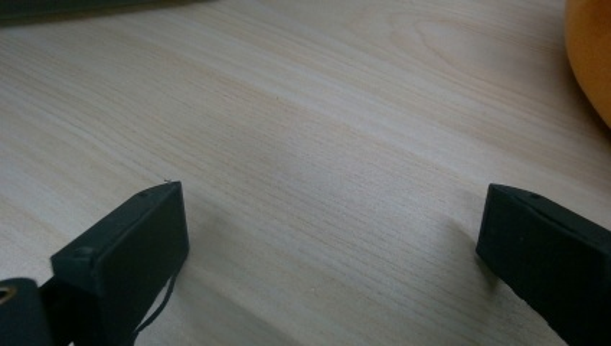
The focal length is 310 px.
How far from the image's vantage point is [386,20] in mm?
151

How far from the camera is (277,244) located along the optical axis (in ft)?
0.33

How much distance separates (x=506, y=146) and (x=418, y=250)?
5.7 cm

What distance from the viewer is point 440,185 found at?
11.1 centimetres

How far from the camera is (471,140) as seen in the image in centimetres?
12.0

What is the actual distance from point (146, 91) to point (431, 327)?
0.445 ft

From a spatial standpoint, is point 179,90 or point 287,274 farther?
point 179,90

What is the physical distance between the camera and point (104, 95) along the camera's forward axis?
0.422ft

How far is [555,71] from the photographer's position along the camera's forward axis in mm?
137

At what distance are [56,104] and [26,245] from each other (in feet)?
0.19

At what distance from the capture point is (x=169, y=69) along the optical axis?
5.34 inches

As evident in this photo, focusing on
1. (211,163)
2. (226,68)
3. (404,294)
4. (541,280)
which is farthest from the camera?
(226,68)

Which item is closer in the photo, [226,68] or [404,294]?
[404,294]

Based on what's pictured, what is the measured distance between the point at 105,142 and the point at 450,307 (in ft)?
0.43

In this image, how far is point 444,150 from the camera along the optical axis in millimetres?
118

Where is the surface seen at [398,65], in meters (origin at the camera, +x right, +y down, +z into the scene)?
(0.042, -0.048, 0.137)

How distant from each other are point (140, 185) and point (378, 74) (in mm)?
105

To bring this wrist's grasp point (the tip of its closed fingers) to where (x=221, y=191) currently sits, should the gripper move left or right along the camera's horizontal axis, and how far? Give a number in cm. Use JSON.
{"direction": "left", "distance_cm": 3.8}

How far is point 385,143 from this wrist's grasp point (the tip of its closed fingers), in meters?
0.03

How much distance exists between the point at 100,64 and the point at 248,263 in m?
0.11

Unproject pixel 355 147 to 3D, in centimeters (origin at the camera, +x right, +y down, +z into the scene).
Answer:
(1.9, -1.0, 11.8)

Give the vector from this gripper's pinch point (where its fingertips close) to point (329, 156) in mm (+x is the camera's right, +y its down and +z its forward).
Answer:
(0, -15, 4)

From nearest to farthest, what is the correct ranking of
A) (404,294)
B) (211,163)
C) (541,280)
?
1. (541,280)
2. (404,294)
3. (211,163)

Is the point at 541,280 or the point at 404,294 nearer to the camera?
the point at 541,280

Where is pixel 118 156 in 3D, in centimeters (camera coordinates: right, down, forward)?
(-6.9, -0.7, 11.6)

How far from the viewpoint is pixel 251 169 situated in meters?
0.11

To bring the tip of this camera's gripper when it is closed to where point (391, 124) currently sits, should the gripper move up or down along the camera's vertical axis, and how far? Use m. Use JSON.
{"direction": "up", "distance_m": 0.028}
